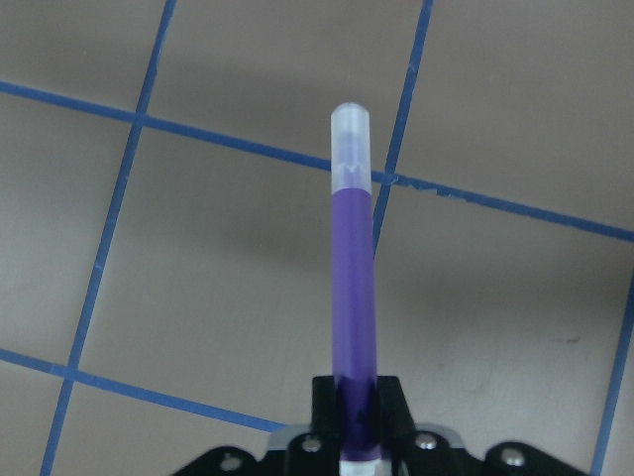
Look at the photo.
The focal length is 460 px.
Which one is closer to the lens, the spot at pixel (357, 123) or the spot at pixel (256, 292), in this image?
spot at pixel (357, 123)
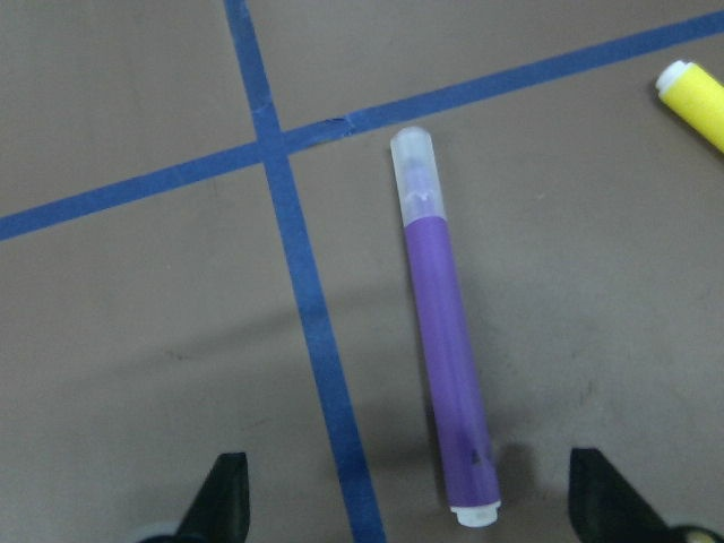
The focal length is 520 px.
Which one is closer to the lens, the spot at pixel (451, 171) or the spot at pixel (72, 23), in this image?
spot at pixel (451, 171)
